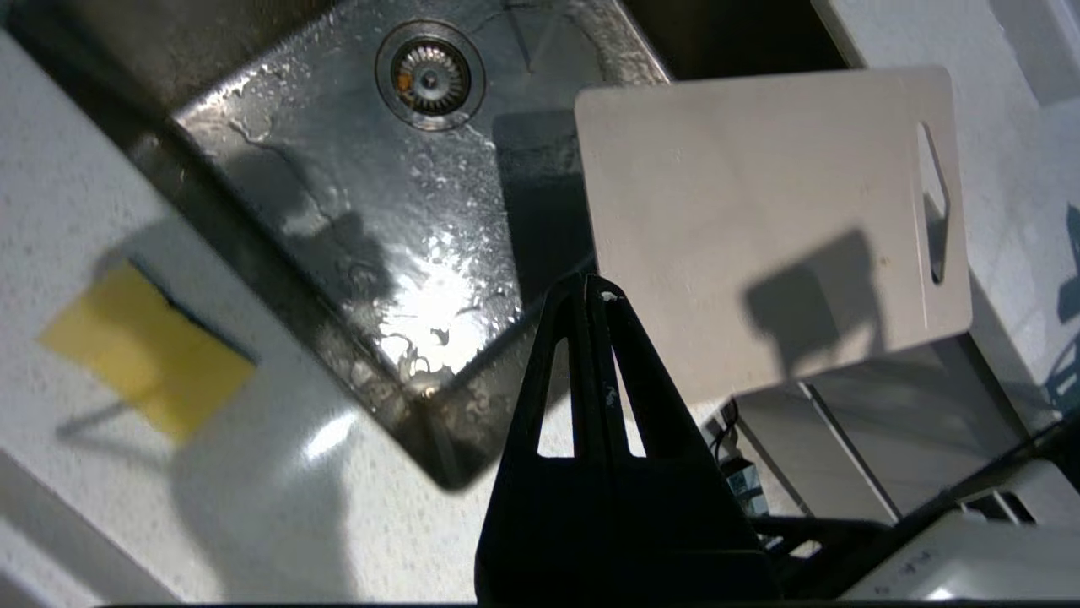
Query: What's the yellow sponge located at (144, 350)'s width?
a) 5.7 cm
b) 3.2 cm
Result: a
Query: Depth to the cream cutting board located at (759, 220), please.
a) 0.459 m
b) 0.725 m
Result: a
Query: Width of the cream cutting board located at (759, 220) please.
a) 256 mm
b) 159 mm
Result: a
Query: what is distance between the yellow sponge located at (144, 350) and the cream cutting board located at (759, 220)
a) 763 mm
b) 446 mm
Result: b
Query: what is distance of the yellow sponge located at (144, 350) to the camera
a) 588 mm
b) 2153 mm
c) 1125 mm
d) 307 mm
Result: d
